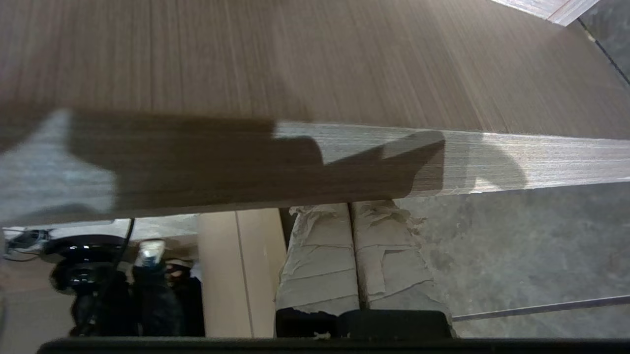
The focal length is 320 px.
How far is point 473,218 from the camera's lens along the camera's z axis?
13.90 inches

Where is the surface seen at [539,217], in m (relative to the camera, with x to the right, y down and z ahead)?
(0.207, 0.037, 0.288)

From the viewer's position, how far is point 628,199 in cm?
23.2

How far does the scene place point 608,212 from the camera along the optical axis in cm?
24.3

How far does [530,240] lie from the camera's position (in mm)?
296

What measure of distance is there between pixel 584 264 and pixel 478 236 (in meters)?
0.101

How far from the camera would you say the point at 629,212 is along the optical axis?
232 mm

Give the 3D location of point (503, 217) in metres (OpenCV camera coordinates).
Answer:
(0.193, 0.041, 0.320)

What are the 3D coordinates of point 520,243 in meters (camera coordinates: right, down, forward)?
(0.200, 0.064, 0.305)

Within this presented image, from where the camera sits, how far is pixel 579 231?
10.22 inches

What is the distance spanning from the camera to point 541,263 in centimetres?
28.7

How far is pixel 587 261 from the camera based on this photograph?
0.255 m

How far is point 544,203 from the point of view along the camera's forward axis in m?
0.284

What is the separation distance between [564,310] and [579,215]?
0.084m
